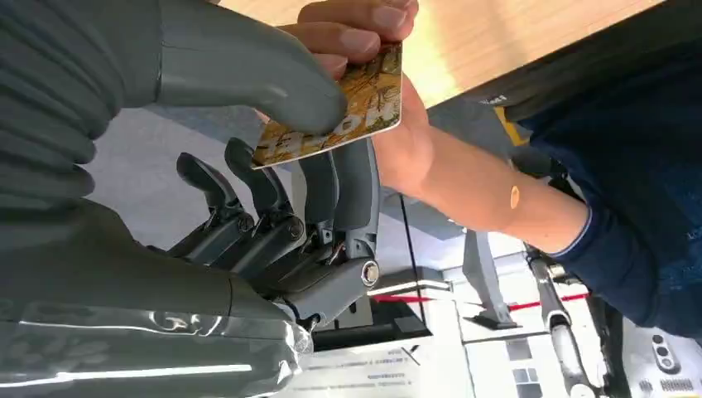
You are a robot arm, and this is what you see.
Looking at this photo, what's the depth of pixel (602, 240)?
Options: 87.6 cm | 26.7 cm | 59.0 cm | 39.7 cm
39.7 cm
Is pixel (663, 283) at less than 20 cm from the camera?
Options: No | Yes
No
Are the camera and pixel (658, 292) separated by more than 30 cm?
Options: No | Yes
Yes
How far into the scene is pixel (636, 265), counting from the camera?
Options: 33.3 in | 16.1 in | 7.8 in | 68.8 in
16.1 in
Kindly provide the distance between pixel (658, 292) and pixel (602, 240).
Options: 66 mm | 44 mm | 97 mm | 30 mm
97 mm
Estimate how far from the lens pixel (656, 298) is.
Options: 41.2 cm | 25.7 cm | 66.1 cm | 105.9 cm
41.2 cm
